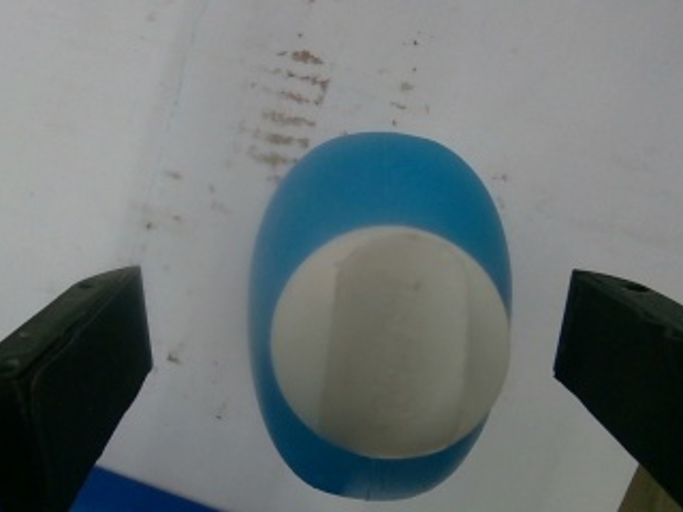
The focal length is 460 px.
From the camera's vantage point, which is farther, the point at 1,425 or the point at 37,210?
the point at 37,210

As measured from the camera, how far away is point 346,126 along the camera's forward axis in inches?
9.72

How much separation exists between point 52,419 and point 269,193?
19.7cm

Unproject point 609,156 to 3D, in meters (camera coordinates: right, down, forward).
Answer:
(0.136, -0.051, 0.247)

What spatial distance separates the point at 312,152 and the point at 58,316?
18.9cm

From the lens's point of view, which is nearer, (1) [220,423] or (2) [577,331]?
(2) [577,331]

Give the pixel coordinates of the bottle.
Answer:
(385,180)

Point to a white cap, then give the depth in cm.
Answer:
(387, 344), 5.6 cm

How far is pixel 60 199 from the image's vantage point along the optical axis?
0.25 m

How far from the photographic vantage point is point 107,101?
0.811 ft

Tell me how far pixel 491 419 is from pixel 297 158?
177 millimetres

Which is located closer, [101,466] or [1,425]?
[1,425]

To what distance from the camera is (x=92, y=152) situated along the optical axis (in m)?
0.25

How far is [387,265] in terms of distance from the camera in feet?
0.18

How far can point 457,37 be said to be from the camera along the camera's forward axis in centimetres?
24.3

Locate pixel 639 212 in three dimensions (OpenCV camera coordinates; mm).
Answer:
(152, -22, 249)

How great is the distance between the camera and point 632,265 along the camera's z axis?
25.1cm

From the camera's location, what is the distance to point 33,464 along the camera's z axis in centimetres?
5.9

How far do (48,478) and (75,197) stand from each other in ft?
0.76
